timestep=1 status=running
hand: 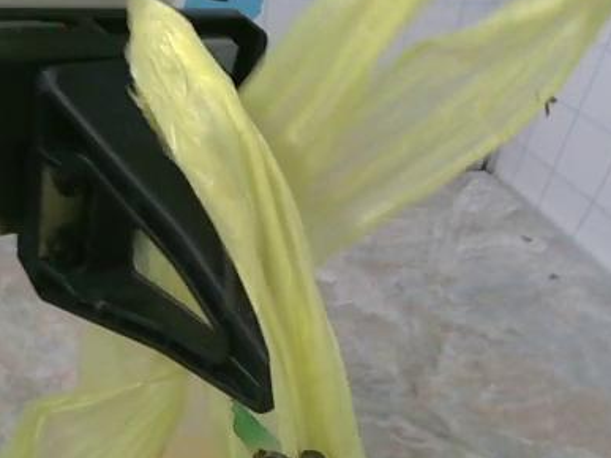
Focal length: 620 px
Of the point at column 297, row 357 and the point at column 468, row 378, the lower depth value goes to the point at column 297, row 357.
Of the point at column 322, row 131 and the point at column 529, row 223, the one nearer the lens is the point at column 322, row 131.
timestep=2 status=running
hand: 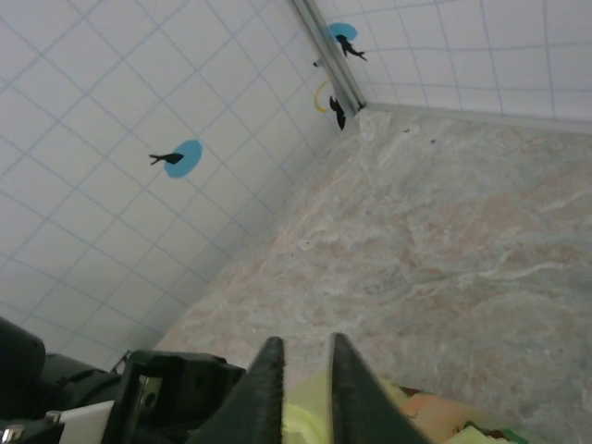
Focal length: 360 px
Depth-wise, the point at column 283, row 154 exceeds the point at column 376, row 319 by 12 in.
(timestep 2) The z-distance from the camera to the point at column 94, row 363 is 27 in.
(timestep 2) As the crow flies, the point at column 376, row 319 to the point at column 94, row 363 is 22 in.
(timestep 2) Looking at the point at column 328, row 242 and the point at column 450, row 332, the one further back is the point at column 328, row 242.
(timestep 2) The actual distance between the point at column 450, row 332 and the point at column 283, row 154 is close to 20 in.
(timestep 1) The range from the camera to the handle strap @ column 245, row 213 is 4 in.
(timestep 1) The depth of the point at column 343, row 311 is 22 in.
